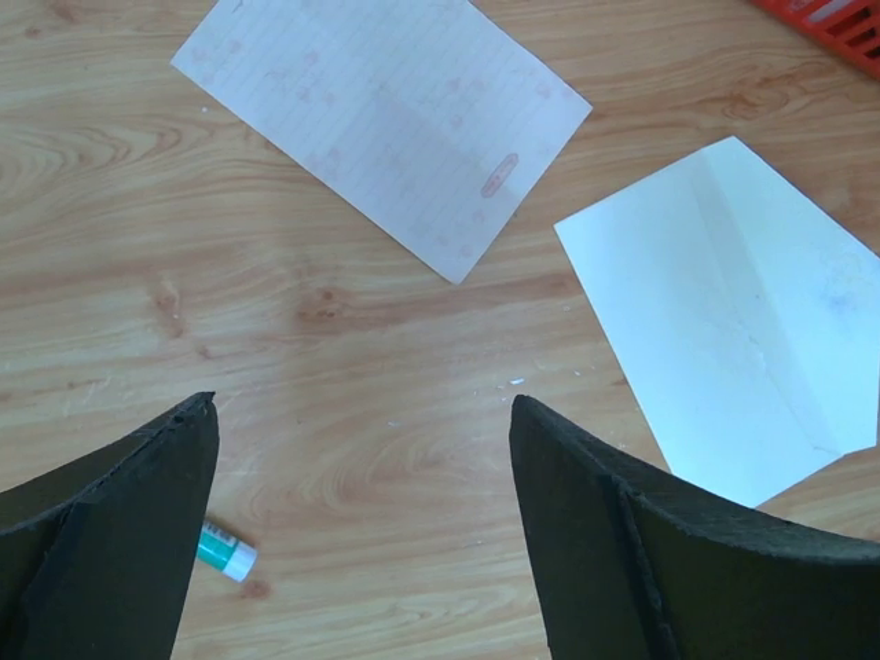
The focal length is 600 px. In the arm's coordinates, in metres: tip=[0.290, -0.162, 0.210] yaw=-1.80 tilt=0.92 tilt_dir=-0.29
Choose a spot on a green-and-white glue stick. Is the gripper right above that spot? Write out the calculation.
Green-and-white glue stick: at (226, 553)
Where the gripper would land: (334, 374)
Offset right in the picture ~ -0.059 m
Offset up in the picture ~ -0.099 m
Picture right, in the arm's axes = (cos(yaw), sin(yaw)) = (cos(-1.80), sin(-1.80)) = (-0.227, -0.974)
Picture up, in the arm's axes = (-sin(yaw), cos(yaw)) = (0.974, -0.227)
Move = offset right * picture right + offset up * picture up = -0.059 * (-0.227, -0.974) + (-0.099) * (0.974, -0.227) = (-0.083, 0.080) m
New position = tip + move = (0.290, -0.162) + (-0.083, 0.080) = (0.207, -0.082) m
Length of the move = sqrt((-0.083)**2 + 0.080**2) = 0.115 m
Lined up (within 0.02 m)? 0.115 >= 0.02, so no
